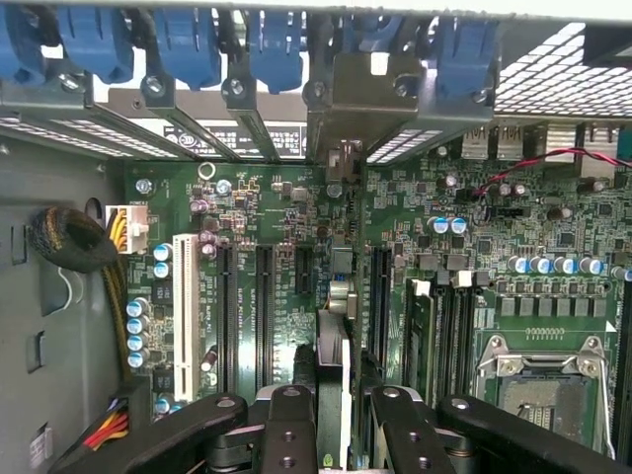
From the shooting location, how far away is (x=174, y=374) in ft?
0.653

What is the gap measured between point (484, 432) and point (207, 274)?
154 mm

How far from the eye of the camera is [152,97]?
0.314 feet

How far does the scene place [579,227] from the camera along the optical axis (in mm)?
212

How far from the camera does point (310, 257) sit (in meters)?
0.206

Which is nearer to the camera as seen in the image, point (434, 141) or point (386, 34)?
point (386, 34)

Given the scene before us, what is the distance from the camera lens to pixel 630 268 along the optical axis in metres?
0.213

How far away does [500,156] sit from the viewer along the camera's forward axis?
19.1 centimetres

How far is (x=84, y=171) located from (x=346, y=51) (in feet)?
0.464

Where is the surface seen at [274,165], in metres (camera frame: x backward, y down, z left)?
(-0.204, -0.040, 0.022)

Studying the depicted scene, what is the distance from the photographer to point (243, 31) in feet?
0.281

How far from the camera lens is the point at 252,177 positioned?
0.670 feet

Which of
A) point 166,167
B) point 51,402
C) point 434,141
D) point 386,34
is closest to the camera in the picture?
point 386,34

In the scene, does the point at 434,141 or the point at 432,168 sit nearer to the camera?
the point at 434,141

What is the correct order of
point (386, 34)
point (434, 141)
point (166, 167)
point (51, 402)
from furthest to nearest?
point (166, 167)
point (51, 402)
point (434, 141)
point (386, 34)

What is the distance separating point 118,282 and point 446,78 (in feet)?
0.599

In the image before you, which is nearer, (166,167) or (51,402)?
(51,402)

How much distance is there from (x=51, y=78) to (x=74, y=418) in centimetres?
15.1

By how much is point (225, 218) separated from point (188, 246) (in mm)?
25

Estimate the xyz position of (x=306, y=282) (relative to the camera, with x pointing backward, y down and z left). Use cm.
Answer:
(-20.6, 2.2, 0.4)

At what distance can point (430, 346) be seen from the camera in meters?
0.186

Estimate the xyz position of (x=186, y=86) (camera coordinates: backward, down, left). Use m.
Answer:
(-0.094, -0.038, 0.031)

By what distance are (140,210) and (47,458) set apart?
4.41 inches
